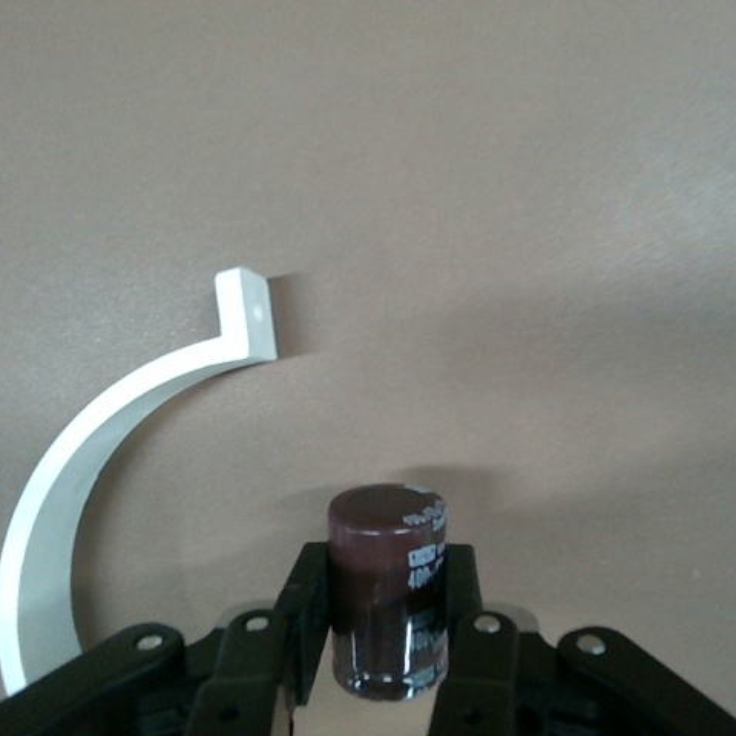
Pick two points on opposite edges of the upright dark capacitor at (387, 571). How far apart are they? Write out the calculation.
Real span: about 5.1 cm
Endpoints: (386, 485), (389, 699)
Apparent span = sqrt((389 - 386)^2 + (699 - 485)^2) = 214 px
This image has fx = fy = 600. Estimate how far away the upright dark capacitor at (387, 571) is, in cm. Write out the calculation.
Depth = focal length * real span / apparent span = 600 * 5.1 / 214 = 14.3 cm
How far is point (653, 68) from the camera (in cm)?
17.8
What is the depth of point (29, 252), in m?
0.18
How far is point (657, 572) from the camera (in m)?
0.19
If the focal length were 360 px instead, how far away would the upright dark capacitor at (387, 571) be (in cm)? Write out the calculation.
Depth = focal length * real span / apparent span = 360 * 5.1 / 214 = 8.6 cm
